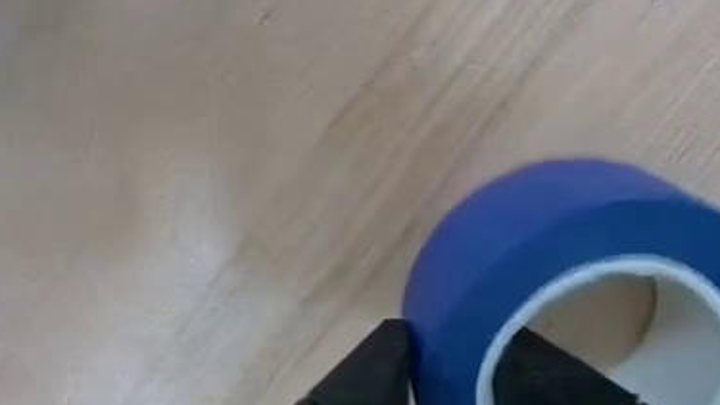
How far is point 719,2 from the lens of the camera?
0.105m

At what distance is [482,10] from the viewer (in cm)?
10.3

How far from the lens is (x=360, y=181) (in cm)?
11.1

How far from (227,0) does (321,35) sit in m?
0.015

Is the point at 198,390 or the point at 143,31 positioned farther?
the point at 198,390

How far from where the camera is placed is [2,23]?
10.0 cm

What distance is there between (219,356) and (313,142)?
0.046m

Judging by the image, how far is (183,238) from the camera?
112 millimetres

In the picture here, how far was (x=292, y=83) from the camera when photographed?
105mm

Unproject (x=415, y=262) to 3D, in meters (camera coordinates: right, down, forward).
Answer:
(0.011, 0.011, 0.115)

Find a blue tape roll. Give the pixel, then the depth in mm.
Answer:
(601, 325), 122 mm

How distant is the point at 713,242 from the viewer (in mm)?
89

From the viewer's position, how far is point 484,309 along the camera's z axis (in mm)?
90

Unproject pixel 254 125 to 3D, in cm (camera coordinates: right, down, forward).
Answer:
(-1.8, -1.3, 10.7)
